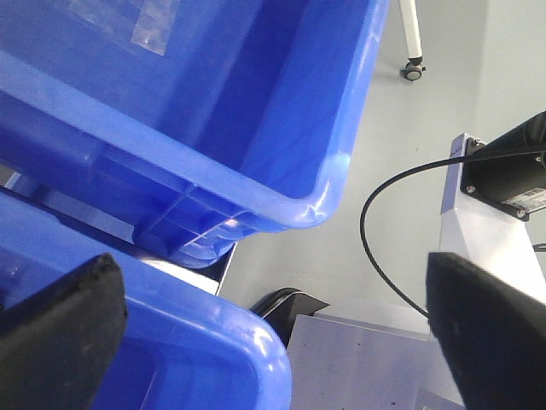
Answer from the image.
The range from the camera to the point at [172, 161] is 7.1 in.
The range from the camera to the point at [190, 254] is 12.2 in.
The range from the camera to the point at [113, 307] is 3.6 in.
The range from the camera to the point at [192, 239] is 10.7 in.
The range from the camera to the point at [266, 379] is 6.7 in.
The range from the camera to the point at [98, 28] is 14.2 in.
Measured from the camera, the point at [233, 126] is 15.5 in away.
